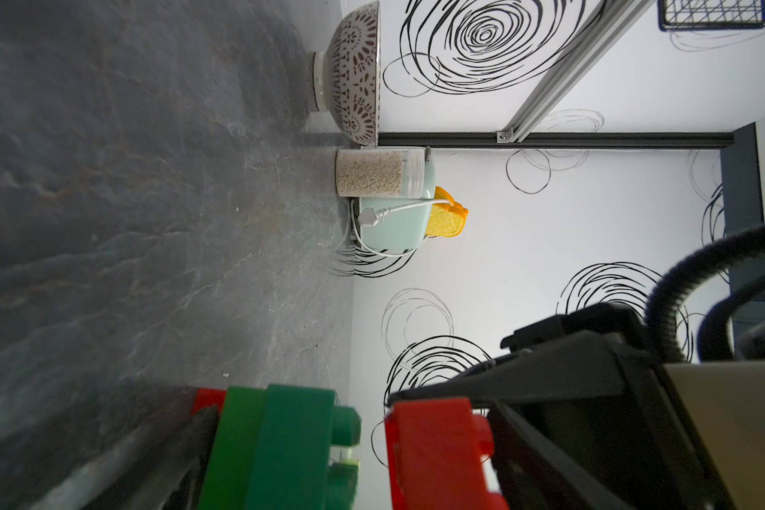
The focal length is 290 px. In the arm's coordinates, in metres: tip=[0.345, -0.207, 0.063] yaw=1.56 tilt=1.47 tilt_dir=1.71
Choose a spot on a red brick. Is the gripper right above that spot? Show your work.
Red brick: at (431, 450)
Spot straight below the gripper: (180, 402)
Gap right in the picture ≈ -0.022 m (measured in the arm's xy plane; from this camera angle, the point appears right of the landing spot)
Gap up in the picture ≈ 0.016 m (measured in the arm's xy plane; from this camera angle, the point appears below the landing spot)
Picture right, in the arm's axes = (cos(yaw), sin(yaw)) = (cos(1.56), sin(1.56)) = (0.011, 1.000)
Picture up, in the arm's axes = (-sin(yaw), cos(yaw)) = (-1.000, 0.011)
Move = gap right * picture right + gap up * picture up = -0.022 * (0.011, 1.000) + 0.016 * (-1.000, 0.011) = (-0.016, -0.022) m
New position = tip + move = (0.345, -0.207) + (-0.016, -0.022) = (0.329, -0.229) m
Distance to move = sqrt((-0.016)^2 + (-0.022)^2) = 0.027 m
Lined up (within 0.02 m)? 0.027 >= 0.02, so no
